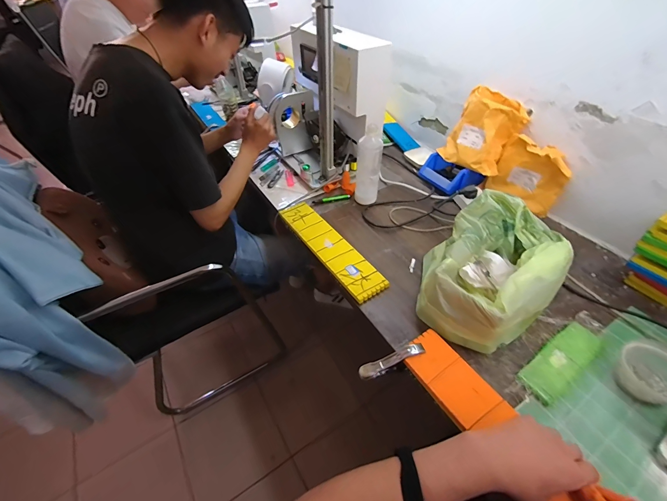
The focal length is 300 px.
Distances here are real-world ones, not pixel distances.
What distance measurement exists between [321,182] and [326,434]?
34.79 inches

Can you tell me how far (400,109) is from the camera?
1.081 meters

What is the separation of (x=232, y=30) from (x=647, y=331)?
1111 millimetres

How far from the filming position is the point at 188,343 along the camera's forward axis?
125.0cm

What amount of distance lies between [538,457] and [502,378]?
0.166 meters

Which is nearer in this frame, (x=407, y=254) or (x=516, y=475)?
(x=516, y=475)

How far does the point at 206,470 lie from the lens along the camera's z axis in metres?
0.974

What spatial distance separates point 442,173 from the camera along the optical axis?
0.908 meters

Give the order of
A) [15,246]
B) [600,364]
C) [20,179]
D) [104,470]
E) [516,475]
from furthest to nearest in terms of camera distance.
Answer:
[104,470] > [20,179] > [15,246] > [600,364] > [516,475]

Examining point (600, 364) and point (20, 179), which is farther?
point (20, 179)

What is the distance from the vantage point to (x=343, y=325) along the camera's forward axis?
4.070 feet

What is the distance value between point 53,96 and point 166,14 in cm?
102.2

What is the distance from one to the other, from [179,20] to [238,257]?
0.573 meters

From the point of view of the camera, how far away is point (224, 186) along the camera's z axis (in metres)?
0.788

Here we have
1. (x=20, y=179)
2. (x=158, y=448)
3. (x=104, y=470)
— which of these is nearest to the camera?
(x=20, y=179)

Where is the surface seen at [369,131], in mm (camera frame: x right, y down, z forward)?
(86, -285, 717)

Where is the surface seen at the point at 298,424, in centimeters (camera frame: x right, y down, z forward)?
(-12.4, 61.6, 106.5)

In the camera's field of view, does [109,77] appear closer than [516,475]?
No

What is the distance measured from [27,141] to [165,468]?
56.07 inches

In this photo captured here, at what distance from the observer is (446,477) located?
32.9cm

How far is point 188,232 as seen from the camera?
2.521 feet

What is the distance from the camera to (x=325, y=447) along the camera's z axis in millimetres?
1054

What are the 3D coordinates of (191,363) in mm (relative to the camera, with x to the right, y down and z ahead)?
(-583, 463, 1230)
